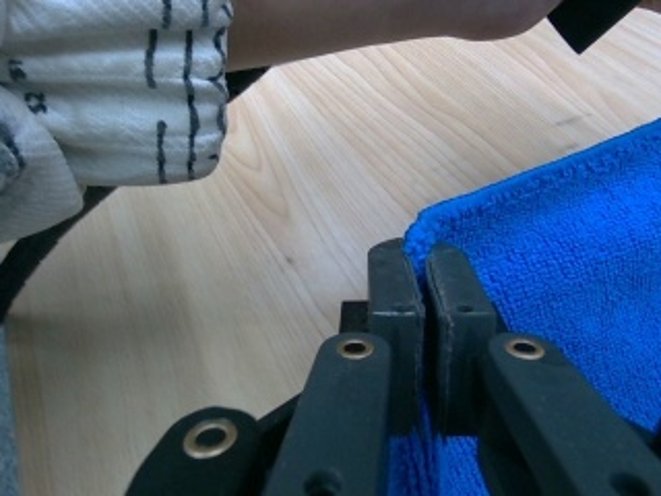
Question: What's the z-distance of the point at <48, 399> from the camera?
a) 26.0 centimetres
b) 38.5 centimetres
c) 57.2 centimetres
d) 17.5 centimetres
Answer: d)

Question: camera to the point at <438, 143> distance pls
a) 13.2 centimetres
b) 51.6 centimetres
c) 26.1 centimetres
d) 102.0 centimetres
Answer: c)

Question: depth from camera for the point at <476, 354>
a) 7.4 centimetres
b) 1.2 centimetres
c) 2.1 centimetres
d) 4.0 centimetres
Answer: a)

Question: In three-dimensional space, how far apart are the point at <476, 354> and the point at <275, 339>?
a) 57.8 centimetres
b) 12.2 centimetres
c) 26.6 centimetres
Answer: b)

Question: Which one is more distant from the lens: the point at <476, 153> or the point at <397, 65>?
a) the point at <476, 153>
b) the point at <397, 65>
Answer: b)

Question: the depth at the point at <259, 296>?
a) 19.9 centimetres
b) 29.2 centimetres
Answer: a)

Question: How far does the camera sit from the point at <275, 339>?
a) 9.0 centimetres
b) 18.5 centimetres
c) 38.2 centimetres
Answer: b)

